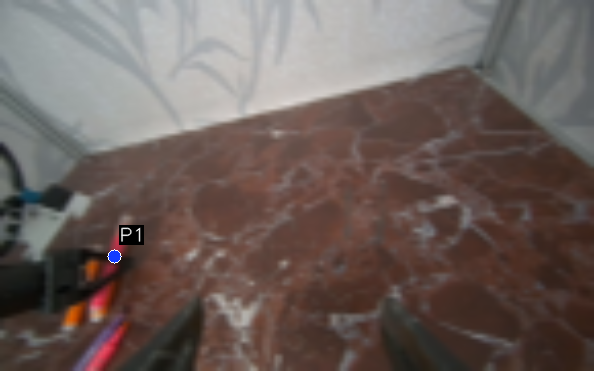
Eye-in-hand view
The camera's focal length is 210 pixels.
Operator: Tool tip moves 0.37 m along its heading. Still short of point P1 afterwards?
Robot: no
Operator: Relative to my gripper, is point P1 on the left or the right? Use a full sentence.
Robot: To line up with point P1, the gripper must shift left.
